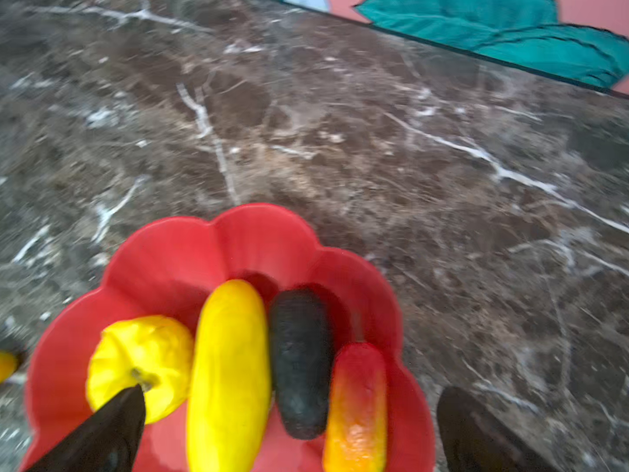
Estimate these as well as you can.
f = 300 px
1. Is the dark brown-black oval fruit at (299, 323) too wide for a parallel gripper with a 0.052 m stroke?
no
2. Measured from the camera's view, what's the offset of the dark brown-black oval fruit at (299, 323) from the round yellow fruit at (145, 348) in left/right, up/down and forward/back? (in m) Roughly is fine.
0.09 to the right, 0.01 up, 0.02 forward
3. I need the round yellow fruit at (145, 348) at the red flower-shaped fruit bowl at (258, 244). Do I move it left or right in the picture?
right
